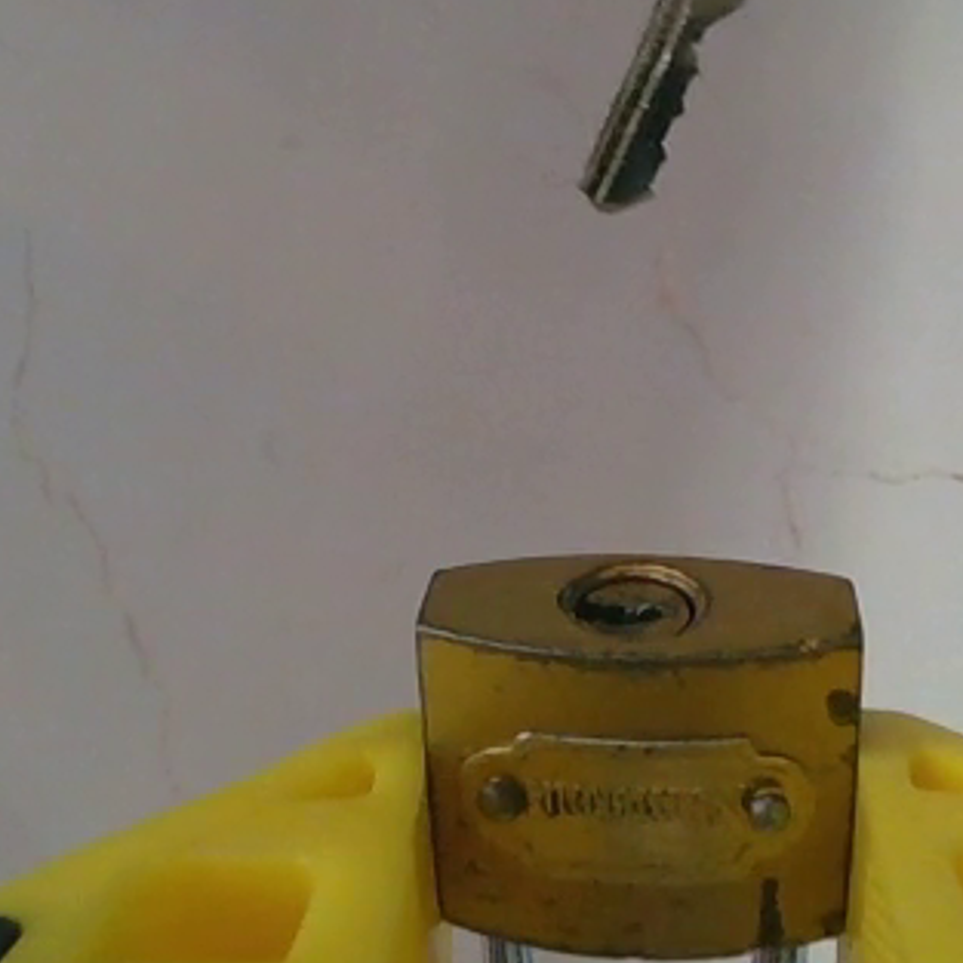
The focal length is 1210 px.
**Question:** Width of the brass padlock please. Give it in inches.
**Answer:** 1

**Question:** What's the range from the camera to the brass padlock? Give it in inches.
**Answer:** 3

